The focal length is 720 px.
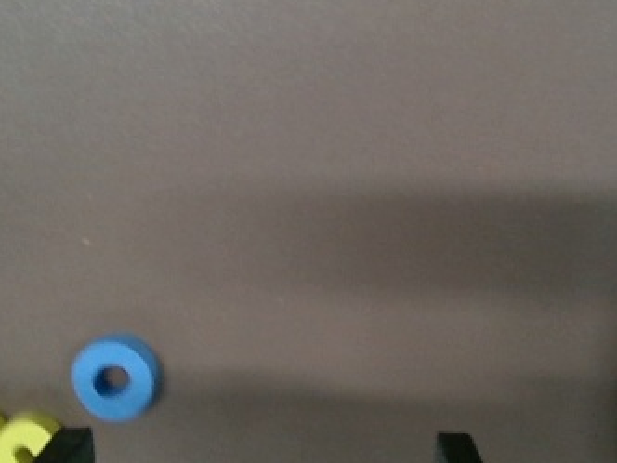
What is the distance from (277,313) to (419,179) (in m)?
0.059

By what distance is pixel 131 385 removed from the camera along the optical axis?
0.725ft

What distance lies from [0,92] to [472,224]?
0.474 feet

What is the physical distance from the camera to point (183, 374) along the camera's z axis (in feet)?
0.744

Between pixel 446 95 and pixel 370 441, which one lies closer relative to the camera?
pixel 446 95

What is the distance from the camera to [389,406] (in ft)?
0.742

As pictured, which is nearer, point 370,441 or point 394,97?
point 394,97

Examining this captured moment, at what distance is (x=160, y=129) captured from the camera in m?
0.211

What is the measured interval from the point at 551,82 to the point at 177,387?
5.72 inches

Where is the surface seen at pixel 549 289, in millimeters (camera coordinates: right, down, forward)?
(72, 17, 216)

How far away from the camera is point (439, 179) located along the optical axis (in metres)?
0.210

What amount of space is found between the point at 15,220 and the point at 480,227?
14.0 centimetres

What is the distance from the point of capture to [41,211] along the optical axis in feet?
0.713

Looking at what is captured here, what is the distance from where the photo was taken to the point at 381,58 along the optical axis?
0.668 feet

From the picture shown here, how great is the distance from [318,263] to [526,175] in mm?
66

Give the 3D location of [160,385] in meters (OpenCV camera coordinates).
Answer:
(-0.046, 0.048, 0.228)

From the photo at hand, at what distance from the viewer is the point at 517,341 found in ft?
0.721

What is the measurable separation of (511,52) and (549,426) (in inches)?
4.53

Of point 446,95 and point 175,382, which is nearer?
point 446,95

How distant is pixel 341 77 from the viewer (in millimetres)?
205

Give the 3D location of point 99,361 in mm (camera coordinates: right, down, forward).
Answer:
(-63, 39, 219)
